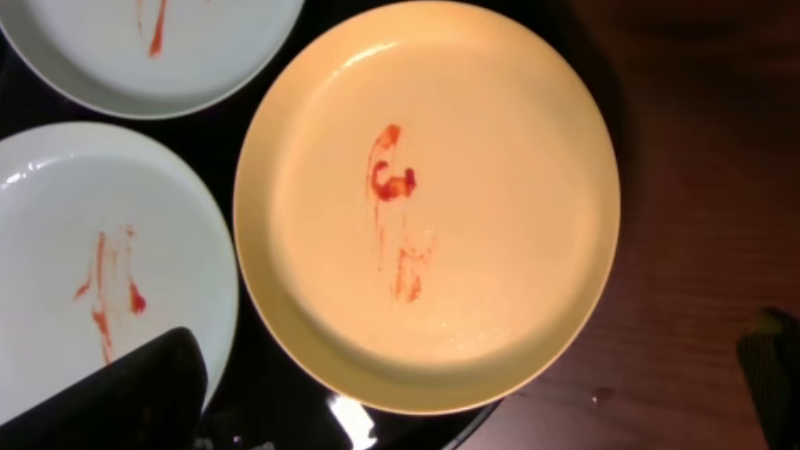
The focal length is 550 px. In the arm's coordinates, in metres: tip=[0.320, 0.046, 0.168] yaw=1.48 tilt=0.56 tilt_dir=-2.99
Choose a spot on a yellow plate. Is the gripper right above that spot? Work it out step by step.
Yellow plate: pixel (430, 198)
Where the gripper would land: (510, 276)
Error right in the picture ≈ -0.038 m
Error up in the picture ≈ 0.035 m
Picture right, in the arm's axes = (cos(yaw), sin(yaw)) = (cos(1.48), sin(1.48)) = (0.091, 0.996)
Picture up, in the arm's axes = (-sin(yaw), cos(yaw)) = (-0.996, 0.091)
Move = error right × picture right + error up × picture up = -0.038 × (0.091, 0.996) + 0.035 × (-0.996, 0.091) = (-0.038, -0.035) m
Goal = tip + move = (0.320, 0.046) + (-0.038, -0.035) = (0.282, 0.011) m
Length of the move = √((-0.038)² + (-0.035)²) = 0.052 m
Lined up (within 0.02 m)? 0.052 ≥ 0.02, so no
